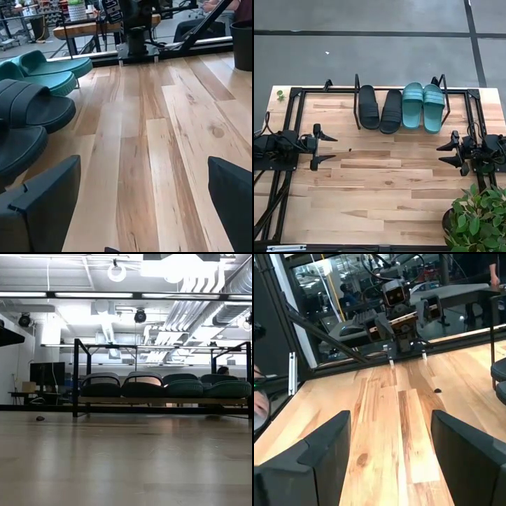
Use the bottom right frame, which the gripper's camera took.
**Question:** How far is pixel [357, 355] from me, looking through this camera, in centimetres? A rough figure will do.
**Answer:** 75 cm.

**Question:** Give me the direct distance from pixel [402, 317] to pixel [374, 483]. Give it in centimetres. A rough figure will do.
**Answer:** 40 cm.

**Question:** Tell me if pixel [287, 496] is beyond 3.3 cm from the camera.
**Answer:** Yes.

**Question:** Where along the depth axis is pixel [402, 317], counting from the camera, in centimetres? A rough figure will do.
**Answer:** 57 cm.

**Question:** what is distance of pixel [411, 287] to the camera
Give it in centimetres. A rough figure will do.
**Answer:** 57 cm.

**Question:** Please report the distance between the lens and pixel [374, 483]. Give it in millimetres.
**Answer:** 308 mm.

